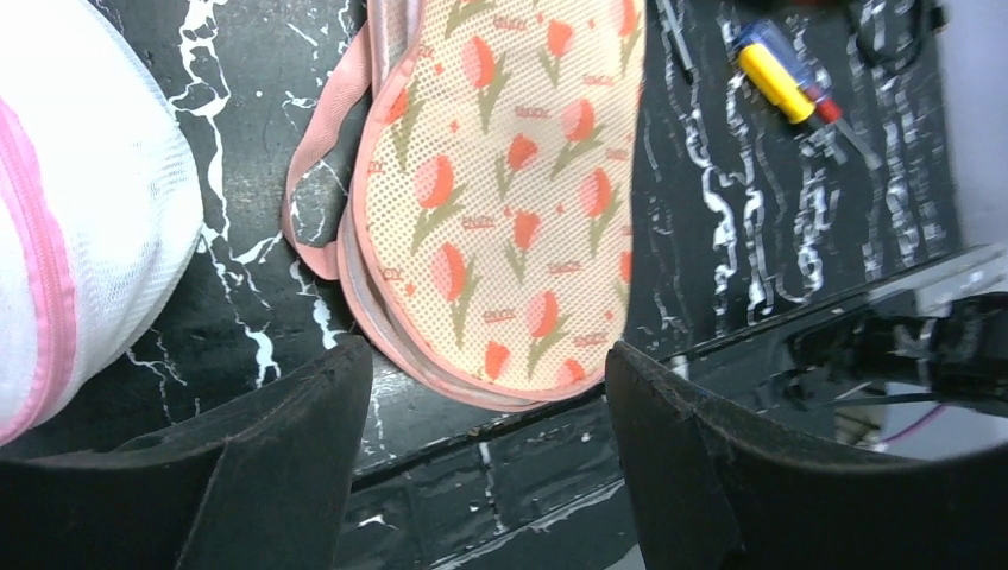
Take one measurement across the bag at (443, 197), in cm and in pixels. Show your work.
Actual size ≈ 20.4 cm
Endpoints: (287, 188), (629, 208)
Apparent size = √((629 − 287)² + (208 − 188)²) = 343 px
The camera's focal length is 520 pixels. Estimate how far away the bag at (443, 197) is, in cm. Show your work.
Distance from the camera = focal length × actual size ÷ apparent size = 520 × 20.4 ÷ 343 = 30.9 cm
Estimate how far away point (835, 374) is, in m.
0.455
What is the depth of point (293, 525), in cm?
9.2
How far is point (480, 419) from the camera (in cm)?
31.8
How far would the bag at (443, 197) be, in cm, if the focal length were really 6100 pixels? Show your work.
Distance from the camera = focal length × actual size ÷ apparent size = 6100 × 20.4 ÷ 343 = 362.8 cm
